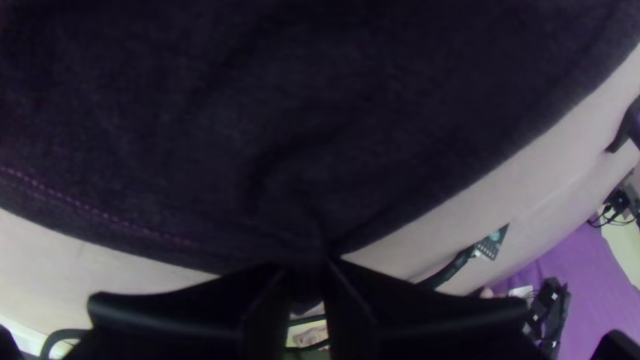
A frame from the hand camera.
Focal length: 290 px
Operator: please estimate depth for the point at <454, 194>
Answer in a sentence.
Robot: The distance between the lens and the point at <454, 194> is 0.095 m.
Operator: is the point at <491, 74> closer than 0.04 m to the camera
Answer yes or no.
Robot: No.
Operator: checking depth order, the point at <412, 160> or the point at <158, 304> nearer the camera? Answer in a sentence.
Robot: In this photo, of the point at <412, 160> and the point at <158, 304>, the one closer to the camera is the point at <158, 304>.
